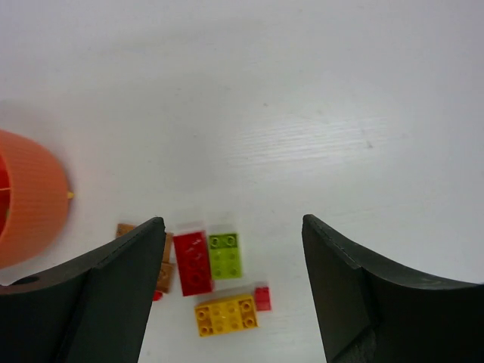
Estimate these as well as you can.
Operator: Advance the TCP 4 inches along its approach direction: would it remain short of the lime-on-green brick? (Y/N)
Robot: N.
